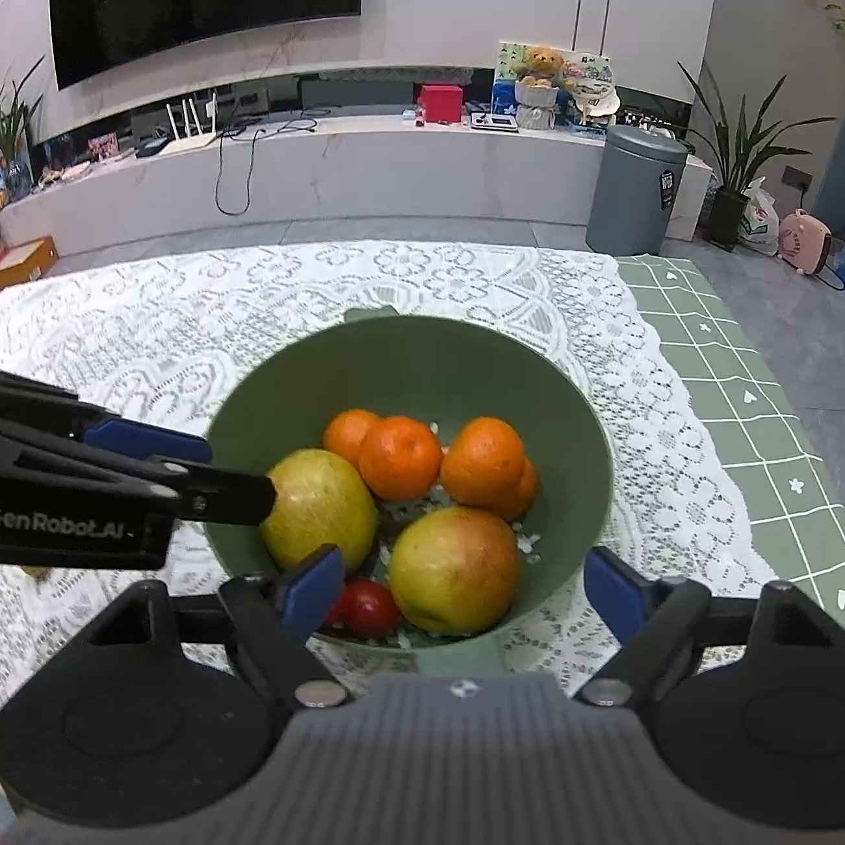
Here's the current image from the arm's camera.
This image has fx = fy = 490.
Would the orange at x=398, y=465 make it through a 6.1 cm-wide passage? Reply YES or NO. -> YES.
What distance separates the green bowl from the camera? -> I'd estimate 29.8 cm.
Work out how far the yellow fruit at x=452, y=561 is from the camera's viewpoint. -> About 21.0 cm from the camera.
